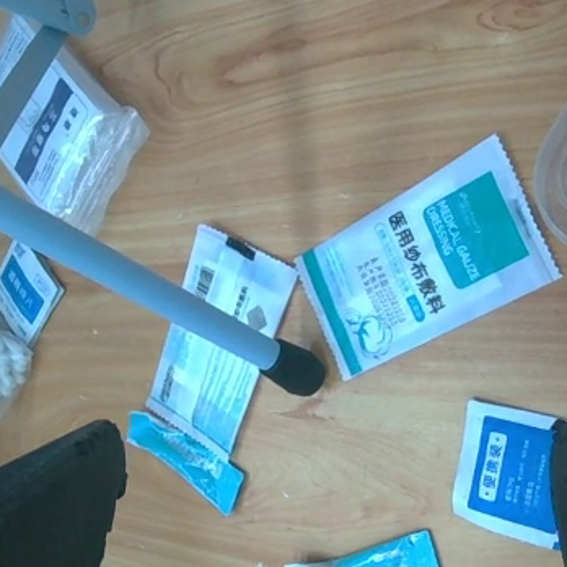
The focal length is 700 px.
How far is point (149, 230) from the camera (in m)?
0.358
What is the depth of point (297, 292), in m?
0.317
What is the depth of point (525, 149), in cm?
26.0
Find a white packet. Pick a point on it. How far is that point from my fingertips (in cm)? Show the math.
Where the fingertips would meet: at (328, 439), depth ≈ 14.9 cm
White packet: at (442, 256), depth ≈ 27.7 cm
Forward = object depth - fingertip depth = 27.7 - 14.9 = 12.8 cm
Right of the fingertips ≈ 4.0 cm
Down from the fingertips ≈ -5.7 cm
Total distance = sqrt(forward^2 + right^2 + down^2) = sqrt(12.8^2 + 4.0^2 + (-5.7)^2) = 14.6 cm
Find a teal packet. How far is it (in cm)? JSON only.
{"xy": [395, 566], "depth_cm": 30.0}
